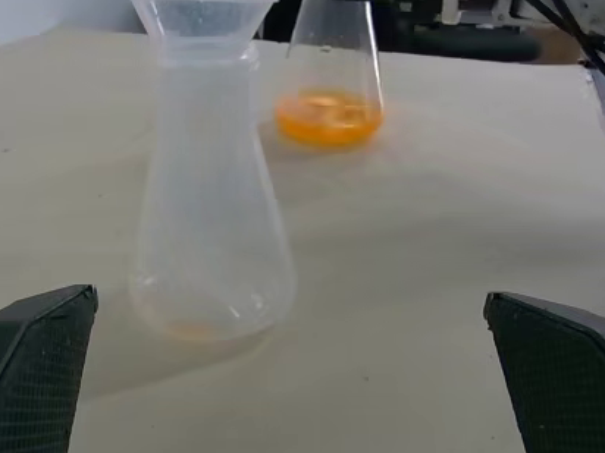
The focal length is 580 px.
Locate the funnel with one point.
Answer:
(200, 16)

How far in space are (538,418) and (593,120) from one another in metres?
0.595

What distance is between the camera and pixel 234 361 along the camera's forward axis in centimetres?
26.0

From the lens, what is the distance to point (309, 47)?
448 millimetres

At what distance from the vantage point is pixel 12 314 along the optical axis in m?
0.075

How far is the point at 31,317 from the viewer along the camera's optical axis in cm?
7.3

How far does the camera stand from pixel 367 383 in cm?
25.5

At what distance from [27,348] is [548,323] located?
0.072 m

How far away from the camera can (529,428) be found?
90 mm

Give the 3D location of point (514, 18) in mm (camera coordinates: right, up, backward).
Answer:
(130, 128, -377)

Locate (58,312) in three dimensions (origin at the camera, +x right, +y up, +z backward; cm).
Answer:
(-3.6, -1.3, -8.1)

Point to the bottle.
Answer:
(210,198)

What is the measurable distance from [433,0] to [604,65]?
4.27 inches

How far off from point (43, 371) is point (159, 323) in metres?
0.211

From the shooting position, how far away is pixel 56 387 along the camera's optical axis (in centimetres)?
7.7

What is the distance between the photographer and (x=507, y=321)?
9.9 centimetres
